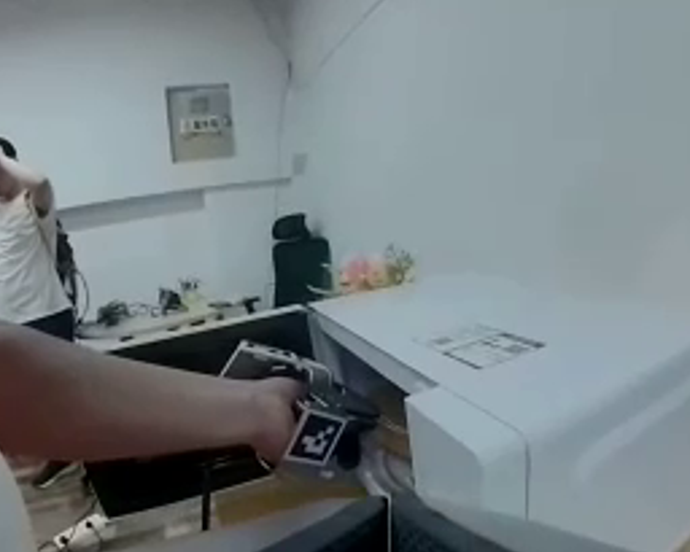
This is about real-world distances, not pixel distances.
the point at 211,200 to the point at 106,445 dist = 279 centimetres
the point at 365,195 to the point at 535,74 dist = 122 centimetres
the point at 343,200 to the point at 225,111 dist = 118 centimetres
